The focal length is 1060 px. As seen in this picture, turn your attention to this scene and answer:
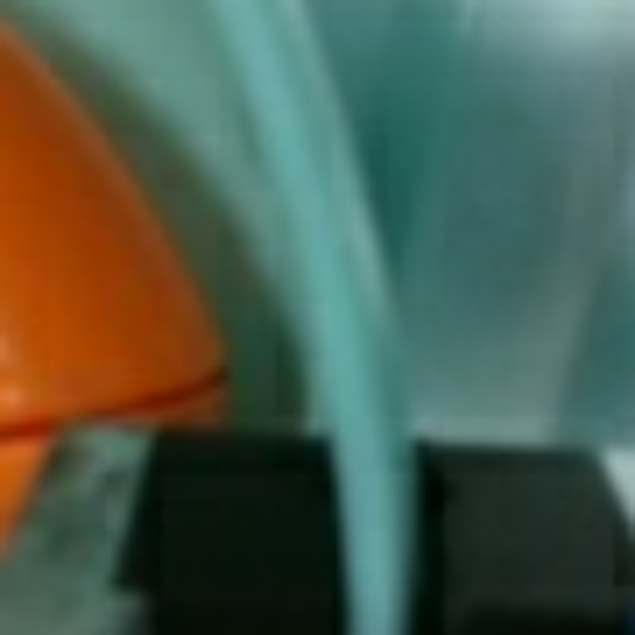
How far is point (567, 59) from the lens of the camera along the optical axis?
0.312ft

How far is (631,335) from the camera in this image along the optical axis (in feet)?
0.317

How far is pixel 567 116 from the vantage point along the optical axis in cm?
9.6

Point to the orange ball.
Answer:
(3, 313)

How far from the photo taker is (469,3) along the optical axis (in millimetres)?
97

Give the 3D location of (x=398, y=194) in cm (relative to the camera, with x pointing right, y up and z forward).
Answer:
(0.8, 1.2, 10.1)

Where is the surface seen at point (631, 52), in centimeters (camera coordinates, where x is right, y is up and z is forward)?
(2.7, 2.3, 9.3)

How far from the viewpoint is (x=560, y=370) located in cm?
10.0

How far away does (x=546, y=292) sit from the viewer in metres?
0.099

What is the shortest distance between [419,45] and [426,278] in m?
0.021

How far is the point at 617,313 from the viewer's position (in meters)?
0.097

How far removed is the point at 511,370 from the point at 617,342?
0.010 meters

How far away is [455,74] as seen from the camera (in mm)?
98

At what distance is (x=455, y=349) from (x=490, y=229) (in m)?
0.012
